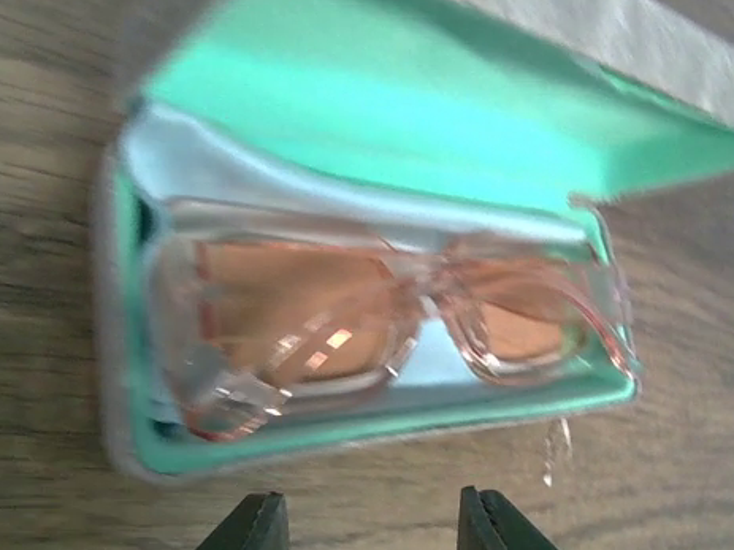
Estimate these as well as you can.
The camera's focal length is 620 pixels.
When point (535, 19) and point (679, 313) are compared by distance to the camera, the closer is point (535, 19).
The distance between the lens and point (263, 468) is 134 mm.
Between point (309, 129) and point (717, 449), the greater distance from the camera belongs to point (717, 449).
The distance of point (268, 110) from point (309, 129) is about 12 mm.
